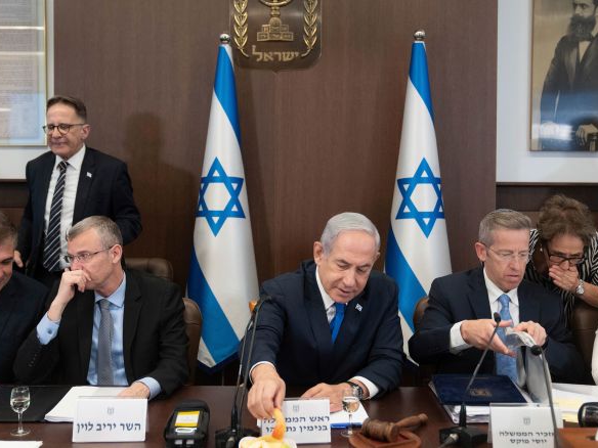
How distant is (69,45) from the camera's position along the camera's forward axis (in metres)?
4.30

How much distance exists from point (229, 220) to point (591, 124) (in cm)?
246

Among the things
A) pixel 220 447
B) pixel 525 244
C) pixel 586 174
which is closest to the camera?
pixel 220 447

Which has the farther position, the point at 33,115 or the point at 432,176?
the point at 33,115

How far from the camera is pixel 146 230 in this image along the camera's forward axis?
4382mm

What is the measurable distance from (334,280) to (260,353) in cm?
34

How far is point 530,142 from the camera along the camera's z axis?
15.5 feet

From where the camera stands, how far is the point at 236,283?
3.95 m

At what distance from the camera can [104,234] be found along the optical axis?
2.62 m

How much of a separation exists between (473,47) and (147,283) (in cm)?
252

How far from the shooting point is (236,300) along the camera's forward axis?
3.93 metres

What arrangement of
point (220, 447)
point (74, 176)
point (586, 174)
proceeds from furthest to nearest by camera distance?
point (586, 174), point (74, 176), point (220, 447)

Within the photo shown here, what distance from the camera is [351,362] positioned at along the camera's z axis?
2.48 m

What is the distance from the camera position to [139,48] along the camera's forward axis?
430 cm

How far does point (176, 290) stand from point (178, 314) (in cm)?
9

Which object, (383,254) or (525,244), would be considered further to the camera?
(383,254)

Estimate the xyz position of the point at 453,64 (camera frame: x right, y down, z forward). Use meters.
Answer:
(0.89, -0.92, 4.23)

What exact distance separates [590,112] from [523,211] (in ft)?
2.56

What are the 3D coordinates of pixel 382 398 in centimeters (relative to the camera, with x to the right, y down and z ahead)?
(25, 53, 221)

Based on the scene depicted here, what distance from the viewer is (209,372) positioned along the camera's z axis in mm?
3901

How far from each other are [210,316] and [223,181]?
0.73m

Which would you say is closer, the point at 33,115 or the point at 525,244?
the point at 525,244

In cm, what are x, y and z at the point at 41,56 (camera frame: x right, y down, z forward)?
(-167, -109, 481)
